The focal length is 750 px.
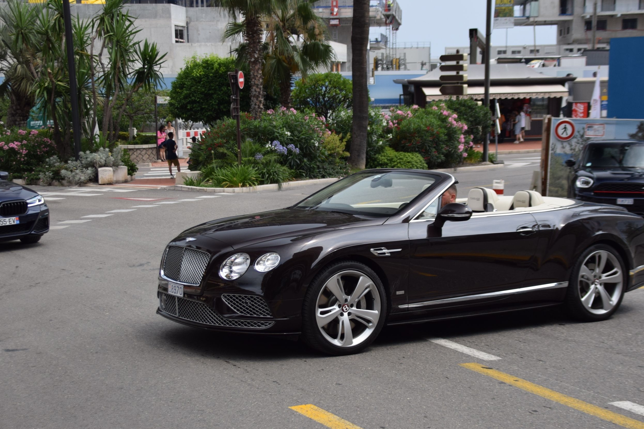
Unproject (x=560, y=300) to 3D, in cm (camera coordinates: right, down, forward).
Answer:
(215, 77, 675)

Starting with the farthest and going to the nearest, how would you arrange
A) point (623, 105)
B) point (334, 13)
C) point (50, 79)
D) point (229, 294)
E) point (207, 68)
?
1. point (334, 13)
2. point (207, 68)
3. point (623, 105)
4. point (50, 79)
5. point (229, 294)

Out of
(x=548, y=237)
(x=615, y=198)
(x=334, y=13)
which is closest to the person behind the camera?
(x=548, y=237)

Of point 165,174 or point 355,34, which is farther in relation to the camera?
point 165,174

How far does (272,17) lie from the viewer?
28148 mm

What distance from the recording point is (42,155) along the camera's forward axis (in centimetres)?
2569

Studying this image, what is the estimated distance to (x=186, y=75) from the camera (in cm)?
3400

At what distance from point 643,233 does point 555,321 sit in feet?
4.25

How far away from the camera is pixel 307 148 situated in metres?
24.0

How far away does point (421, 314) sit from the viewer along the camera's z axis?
600 cm

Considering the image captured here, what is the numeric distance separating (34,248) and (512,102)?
39379 millimetres

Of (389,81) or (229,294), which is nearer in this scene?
(229,294)

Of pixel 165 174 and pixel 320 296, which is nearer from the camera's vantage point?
pixel 320 296

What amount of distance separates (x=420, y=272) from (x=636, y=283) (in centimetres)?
262

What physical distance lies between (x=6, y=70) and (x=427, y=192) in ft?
99.1

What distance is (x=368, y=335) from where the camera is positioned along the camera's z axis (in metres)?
5.75

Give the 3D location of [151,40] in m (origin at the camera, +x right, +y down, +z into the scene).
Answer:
(-13.58, -13.89, 60.65)

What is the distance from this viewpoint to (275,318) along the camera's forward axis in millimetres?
5435

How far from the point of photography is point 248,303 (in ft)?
17.9

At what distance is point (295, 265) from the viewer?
215 inches

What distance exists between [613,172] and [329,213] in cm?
1018

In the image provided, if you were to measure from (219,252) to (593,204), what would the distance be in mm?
3771

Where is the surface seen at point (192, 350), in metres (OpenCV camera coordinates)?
(-1.01, 1.07, 5.90)
